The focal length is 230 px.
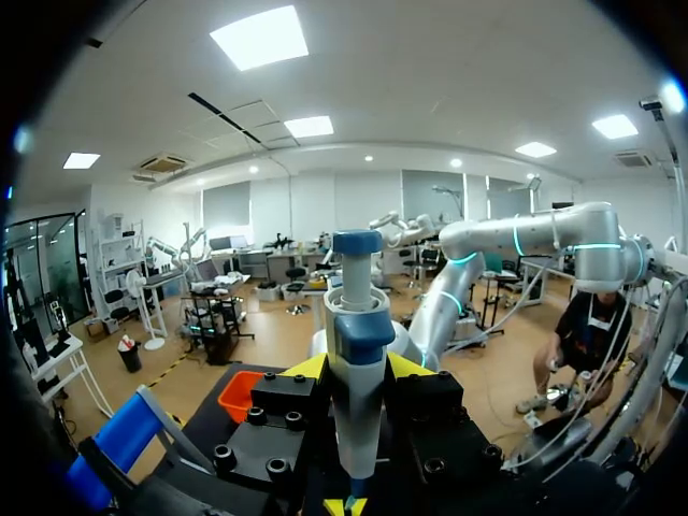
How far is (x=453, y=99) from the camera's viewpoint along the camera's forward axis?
1.790m

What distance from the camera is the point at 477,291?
369.7 cm

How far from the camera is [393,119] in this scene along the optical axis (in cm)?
249.3

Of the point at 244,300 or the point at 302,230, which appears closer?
the point at 244,300

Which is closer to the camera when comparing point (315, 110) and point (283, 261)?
point (315, 110)

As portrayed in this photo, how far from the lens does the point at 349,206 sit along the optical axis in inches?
200.22

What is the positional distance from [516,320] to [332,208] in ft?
14.141

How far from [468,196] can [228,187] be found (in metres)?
6.211

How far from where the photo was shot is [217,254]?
492.3 centimetres

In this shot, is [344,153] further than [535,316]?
Yes

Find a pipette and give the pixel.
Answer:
(355, 355)

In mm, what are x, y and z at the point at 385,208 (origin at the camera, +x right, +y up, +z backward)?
(683, 1408, -5096)

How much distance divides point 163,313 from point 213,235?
2.933 metres

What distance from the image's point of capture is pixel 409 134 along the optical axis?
3022 millimetres

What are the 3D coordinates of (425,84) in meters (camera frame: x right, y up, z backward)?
(0.665, 1.774, -1.578)

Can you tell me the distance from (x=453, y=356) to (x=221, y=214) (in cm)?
594.9

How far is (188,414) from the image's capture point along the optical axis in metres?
1.104

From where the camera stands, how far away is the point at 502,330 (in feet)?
7.525
